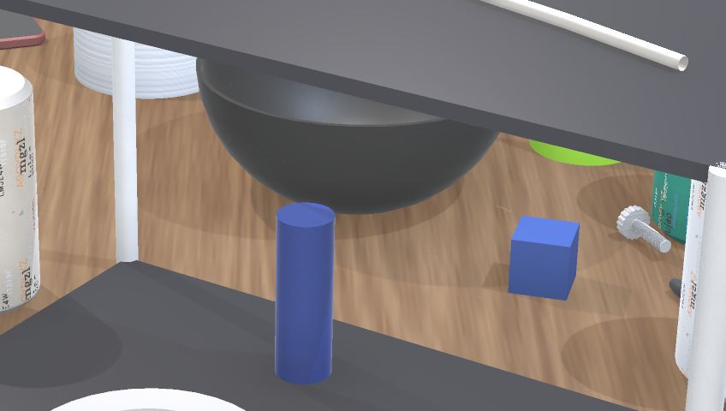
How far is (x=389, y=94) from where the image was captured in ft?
2.487

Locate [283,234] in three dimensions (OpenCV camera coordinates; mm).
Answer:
(-39, 14, 1102)

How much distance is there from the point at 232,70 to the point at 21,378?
0.319 m

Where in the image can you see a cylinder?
(304, 293)

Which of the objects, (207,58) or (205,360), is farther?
(205,360)

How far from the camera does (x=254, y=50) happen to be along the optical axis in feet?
2.577

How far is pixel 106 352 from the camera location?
45.54 inches

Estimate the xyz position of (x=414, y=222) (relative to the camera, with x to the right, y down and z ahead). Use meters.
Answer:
(0.030, 0.010, 1.324)

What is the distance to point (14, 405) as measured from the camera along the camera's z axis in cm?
110.5

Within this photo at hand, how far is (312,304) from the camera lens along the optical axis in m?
1.113

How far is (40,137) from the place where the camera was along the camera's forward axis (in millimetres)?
1424

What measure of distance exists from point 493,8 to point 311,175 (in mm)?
456

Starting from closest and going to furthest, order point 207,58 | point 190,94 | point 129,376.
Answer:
point 207,58, point 129,376, point 190,94

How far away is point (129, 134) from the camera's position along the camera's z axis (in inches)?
48.08

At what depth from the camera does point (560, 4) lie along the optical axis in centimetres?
83.7

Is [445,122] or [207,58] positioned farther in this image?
[445,122]

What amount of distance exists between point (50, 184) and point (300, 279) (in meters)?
0.301

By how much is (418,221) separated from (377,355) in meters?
0.179
